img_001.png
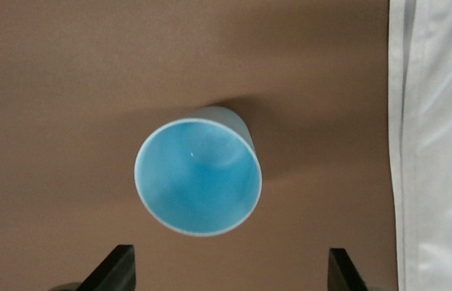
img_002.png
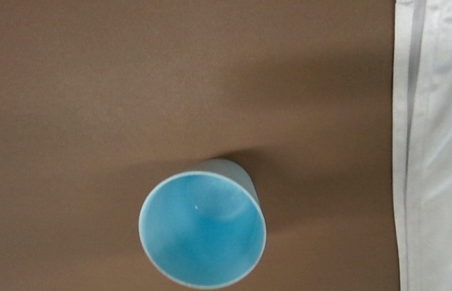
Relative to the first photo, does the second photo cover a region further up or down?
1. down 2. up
2

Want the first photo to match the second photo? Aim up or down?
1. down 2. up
2

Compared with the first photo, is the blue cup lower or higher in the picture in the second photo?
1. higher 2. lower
2

